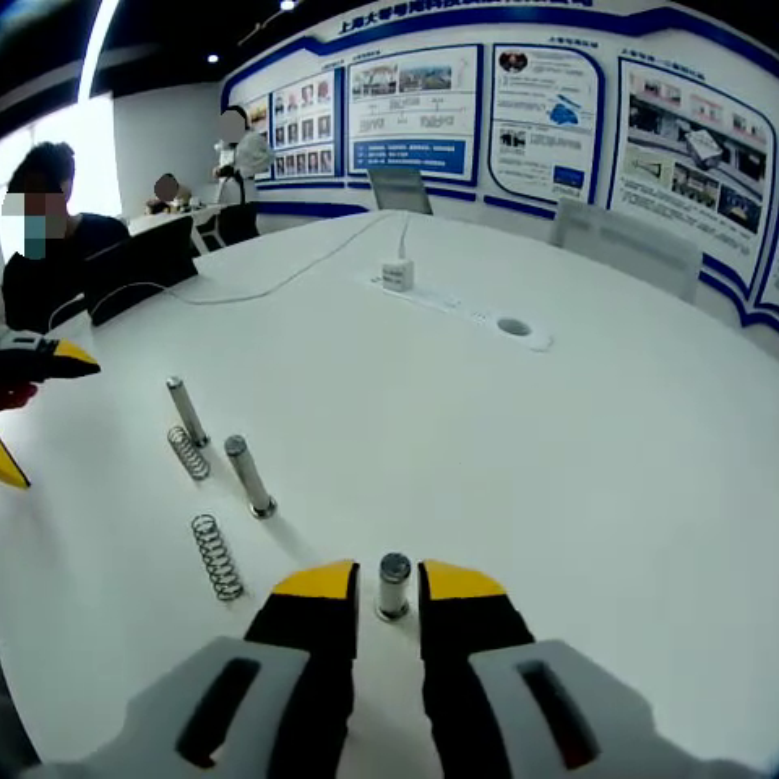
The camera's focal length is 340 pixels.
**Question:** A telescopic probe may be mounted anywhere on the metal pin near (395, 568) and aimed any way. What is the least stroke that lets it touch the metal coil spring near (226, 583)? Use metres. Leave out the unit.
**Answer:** 0.073

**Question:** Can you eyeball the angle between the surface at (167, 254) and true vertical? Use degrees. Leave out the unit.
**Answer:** 17

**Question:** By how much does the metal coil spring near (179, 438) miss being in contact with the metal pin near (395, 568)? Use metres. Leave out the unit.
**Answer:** 0.144

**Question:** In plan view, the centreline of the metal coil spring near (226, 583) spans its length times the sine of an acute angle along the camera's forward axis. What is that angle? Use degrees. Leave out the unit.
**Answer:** 54

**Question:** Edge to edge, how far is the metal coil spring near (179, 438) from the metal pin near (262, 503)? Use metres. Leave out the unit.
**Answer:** 0.049

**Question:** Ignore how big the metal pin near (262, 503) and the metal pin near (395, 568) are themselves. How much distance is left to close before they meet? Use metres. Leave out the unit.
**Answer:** 0.083

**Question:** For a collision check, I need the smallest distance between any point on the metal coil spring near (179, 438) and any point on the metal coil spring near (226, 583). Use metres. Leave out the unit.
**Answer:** 0.030

